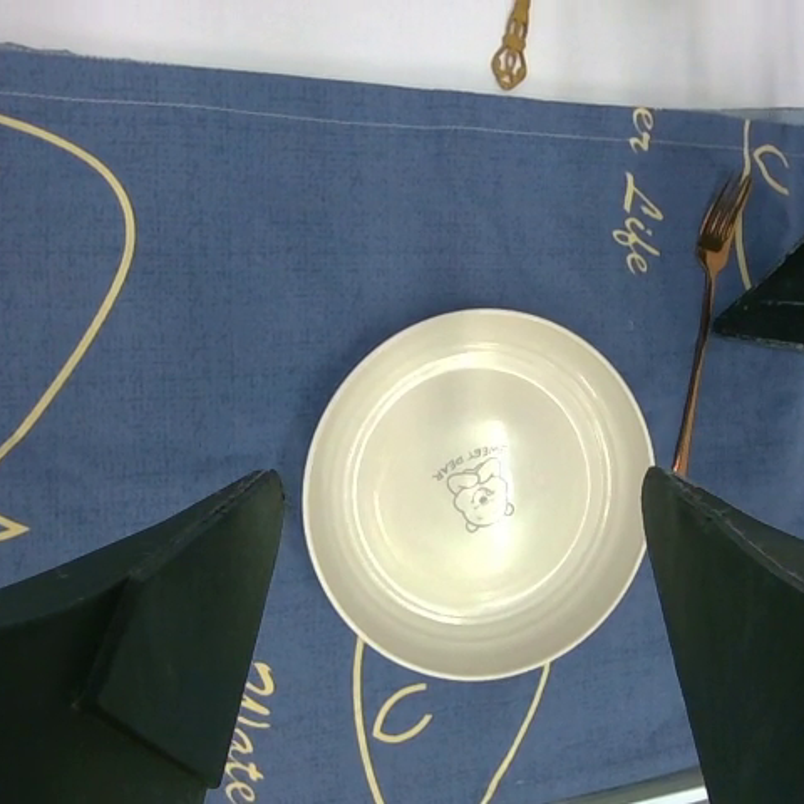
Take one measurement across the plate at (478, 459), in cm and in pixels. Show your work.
Physical size ≈ 19.8 cm
Edges: (478, 310), (478, 679)
Size in the image = 679 − 310 = 369 px
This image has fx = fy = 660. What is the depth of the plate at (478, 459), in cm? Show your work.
Depth = focal length × physical size ÷ size in the image = 660 × 19.8 ÷ 369 = 35.4 cm
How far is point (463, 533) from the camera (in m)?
0.367
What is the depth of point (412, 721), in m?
0.366
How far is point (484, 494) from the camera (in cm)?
37.1
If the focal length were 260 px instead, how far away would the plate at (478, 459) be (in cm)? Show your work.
Depth = focal length × physical size ÷ size in the image = 260 × 19.8 ÷ 369 = 14.0 cm
